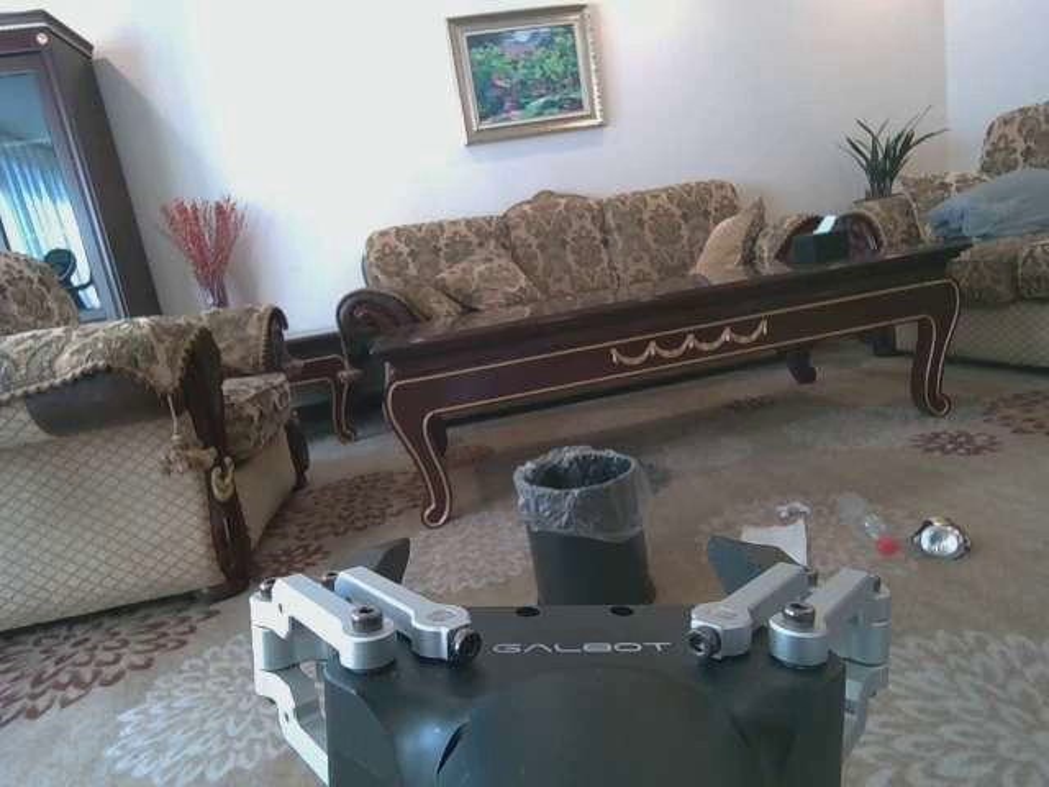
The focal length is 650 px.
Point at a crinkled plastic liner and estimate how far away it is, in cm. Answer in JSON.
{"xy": [602, 504], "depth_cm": 108.5}
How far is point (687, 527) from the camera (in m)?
1.48
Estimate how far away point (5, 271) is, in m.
1.85
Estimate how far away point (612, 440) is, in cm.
225.4
